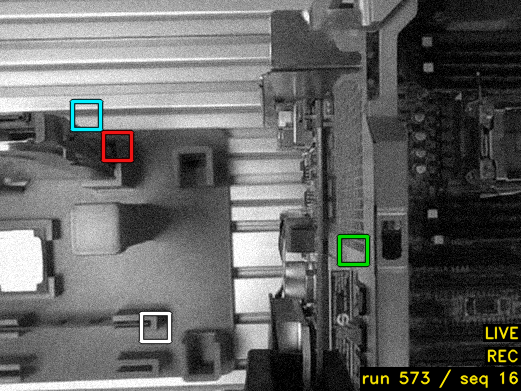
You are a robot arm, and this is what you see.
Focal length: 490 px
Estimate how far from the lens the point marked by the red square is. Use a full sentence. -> Along the camera's viewing axis, the point marked by the red square is 14.6 in out.
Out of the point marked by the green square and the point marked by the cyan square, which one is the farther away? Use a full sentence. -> In this photo, of the point marked by the green square and the point marked by the cyan square, the more distant one is the point marked by the cyan square.
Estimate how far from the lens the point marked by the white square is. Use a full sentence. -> In camera coordinates, the point marked by the white square has a depth of 15.1 in.
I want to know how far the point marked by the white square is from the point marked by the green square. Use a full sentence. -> The distance separating the point marked by the white square and the point marked by the green square is roughly 7.0 in.
